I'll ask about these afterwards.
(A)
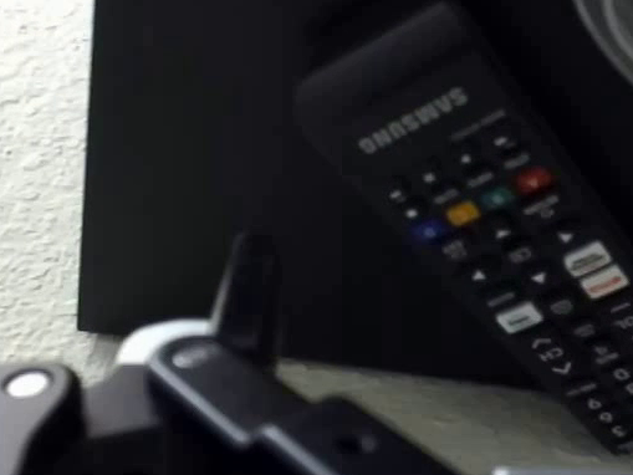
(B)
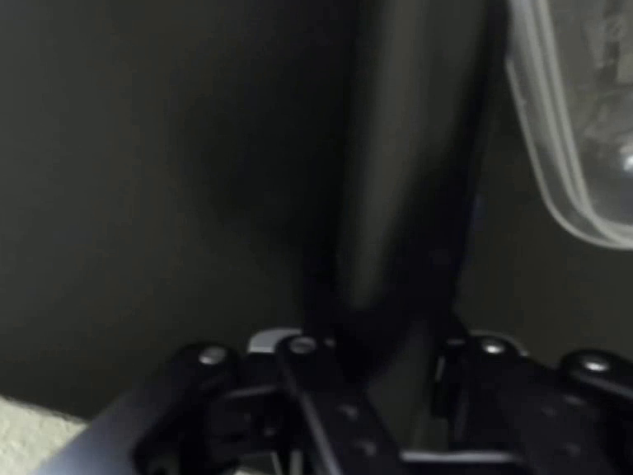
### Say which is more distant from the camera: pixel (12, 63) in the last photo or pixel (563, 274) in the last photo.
Pixel (563, 274) in the last photo is further away.

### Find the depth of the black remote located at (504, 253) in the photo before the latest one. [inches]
8.6 inches or so.

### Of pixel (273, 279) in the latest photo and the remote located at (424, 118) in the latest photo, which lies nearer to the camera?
It's the remote located at (424, 118) in the latest photo.

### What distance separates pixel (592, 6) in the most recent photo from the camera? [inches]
Pixel (592, 6) in the most recent photo sits about 5.4 inches away.

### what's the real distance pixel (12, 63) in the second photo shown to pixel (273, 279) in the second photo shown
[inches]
Roughly 3.3 inches.

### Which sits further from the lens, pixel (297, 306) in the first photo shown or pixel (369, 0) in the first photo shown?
The more distant is pixel (297, 306) in the first photo shown.

